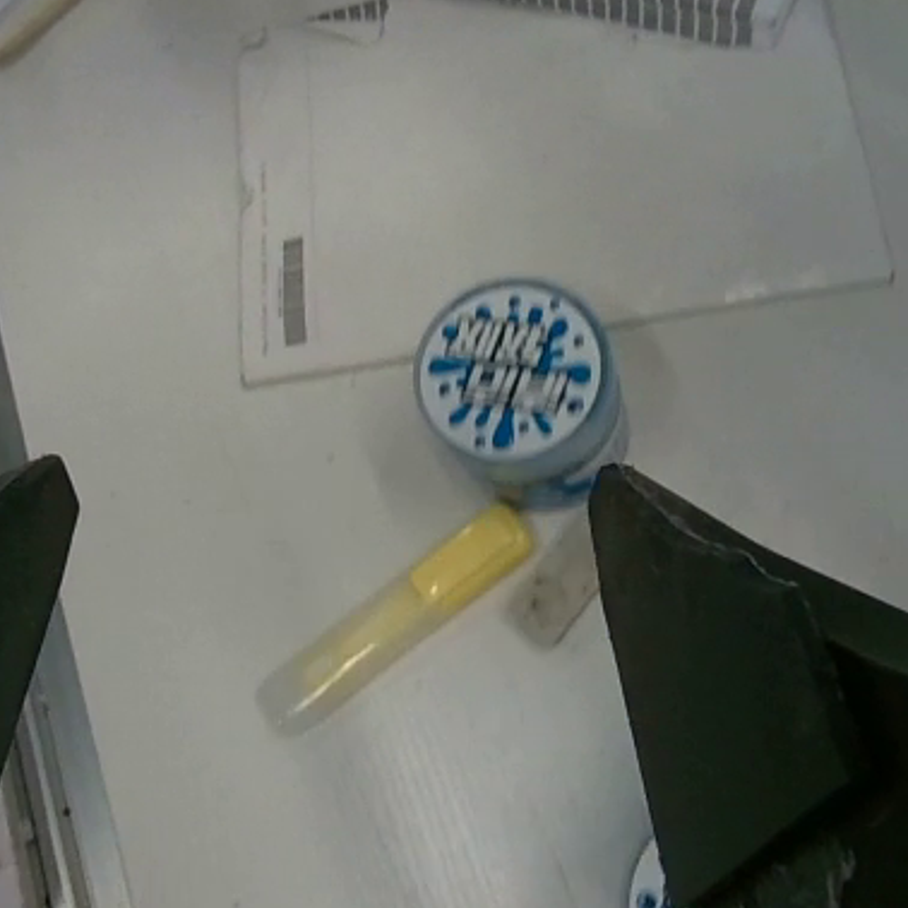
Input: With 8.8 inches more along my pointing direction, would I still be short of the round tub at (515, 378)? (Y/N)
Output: N
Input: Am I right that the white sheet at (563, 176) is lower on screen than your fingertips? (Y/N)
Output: N
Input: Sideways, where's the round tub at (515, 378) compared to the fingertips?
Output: right 2.0 inches
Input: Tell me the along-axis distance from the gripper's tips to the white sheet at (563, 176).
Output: ~9.1 inches
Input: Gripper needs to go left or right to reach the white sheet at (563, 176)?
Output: right
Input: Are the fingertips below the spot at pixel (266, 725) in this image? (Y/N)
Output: N
